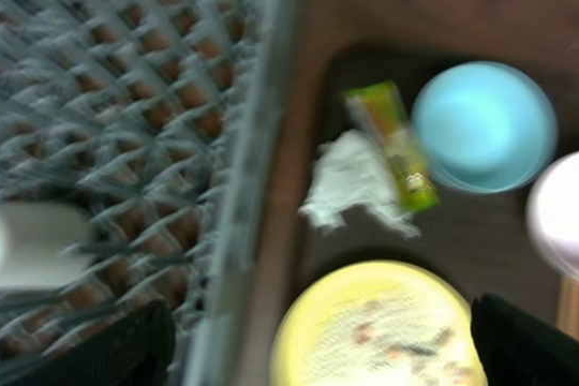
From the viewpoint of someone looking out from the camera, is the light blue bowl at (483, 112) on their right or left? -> Right
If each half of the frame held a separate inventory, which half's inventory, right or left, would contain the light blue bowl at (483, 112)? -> Right
